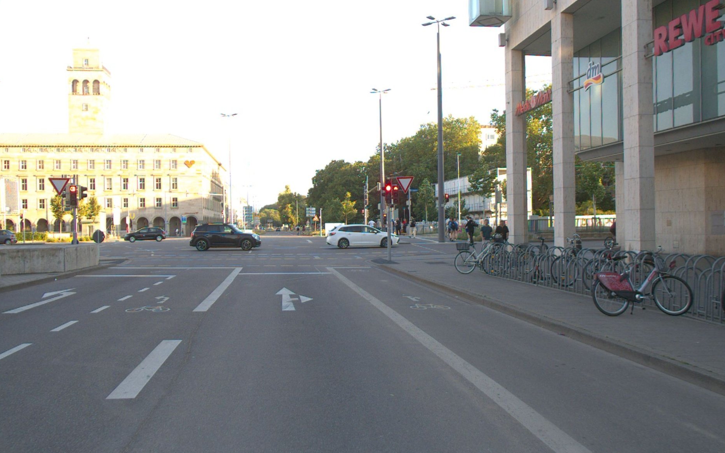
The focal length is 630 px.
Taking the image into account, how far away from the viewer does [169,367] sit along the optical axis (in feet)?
22.9

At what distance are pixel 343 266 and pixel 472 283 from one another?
10.3m

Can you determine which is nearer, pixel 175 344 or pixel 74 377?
pixel 74 377

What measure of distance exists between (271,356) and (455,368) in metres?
2.20

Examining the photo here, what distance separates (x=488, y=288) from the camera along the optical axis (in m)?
15.0

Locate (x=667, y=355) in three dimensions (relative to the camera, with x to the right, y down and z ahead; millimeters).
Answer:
(3411, 1380, 6977)

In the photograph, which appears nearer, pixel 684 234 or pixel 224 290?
pixel 224 290

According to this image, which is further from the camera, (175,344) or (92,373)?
(175,344)

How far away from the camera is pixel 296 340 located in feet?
28.3

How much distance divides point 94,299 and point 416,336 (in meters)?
8.10

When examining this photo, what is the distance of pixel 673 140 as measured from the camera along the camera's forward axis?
23.1 m

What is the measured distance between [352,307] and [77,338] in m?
5.13

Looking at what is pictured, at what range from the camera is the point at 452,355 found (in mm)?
7560

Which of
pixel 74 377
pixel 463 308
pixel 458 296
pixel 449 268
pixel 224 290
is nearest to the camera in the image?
pixel 74 377

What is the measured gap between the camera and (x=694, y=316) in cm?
1027

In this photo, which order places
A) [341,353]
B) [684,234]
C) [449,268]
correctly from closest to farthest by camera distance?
[341,353] < [449,268] < [684,234]

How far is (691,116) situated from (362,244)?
21.6 m

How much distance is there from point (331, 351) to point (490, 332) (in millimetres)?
2705

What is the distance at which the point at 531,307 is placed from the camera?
11163 millimetres

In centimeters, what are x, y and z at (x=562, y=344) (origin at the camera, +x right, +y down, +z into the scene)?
(268, 150, 837)

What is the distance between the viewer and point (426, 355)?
7.55 meters

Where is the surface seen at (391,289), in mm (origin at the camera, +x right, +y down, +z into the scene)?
(741, 1537, 16066)

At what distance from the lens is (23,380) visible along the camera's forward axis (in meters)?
6.32
